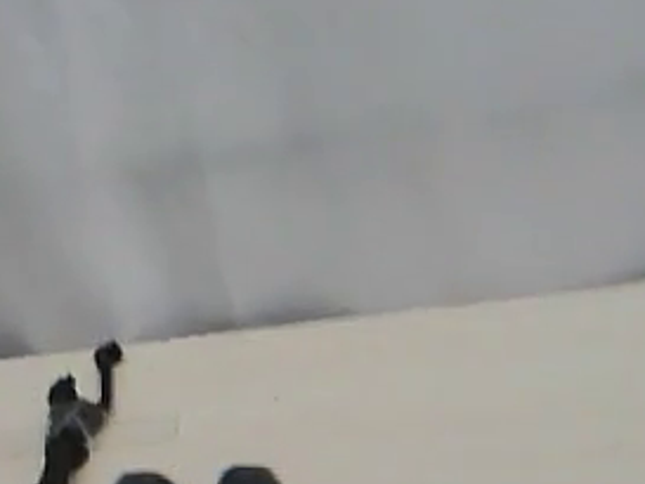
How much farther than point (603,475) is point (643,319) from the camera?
0.133 metres behind.
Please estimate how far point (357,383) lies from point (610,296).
About 0.163 metres apart.
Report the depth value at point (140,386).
Roughly 0.702 metres from the viewpoint.
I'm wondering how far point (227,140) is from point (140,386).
About 0.160 metres apart.
